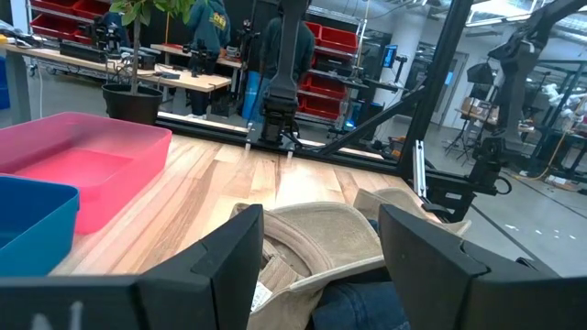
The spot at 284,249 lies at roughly 364 millimeters from the camera.
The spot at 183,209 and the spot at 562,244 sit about 3893 millimeters from each other.
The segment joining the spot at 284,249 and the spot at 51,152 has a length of 475 millimeters.
